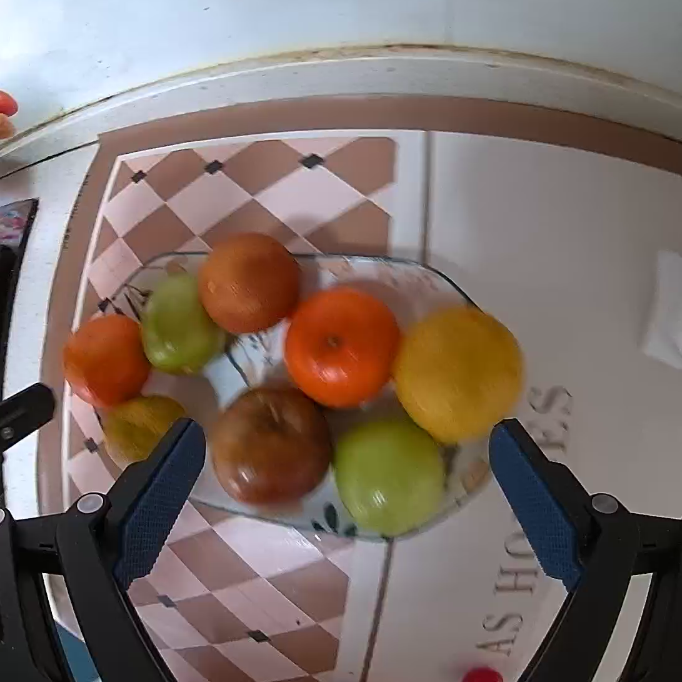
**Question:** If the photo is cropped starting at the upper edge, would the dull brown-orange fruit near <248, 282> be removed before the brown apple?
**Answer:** yes

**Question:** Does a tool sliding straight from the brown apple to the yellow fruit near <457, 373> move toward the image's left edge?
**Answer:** no

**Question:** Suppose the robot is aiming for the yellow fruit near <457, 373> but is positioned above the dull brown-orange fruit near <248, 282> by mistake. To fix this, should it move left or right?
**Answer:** right

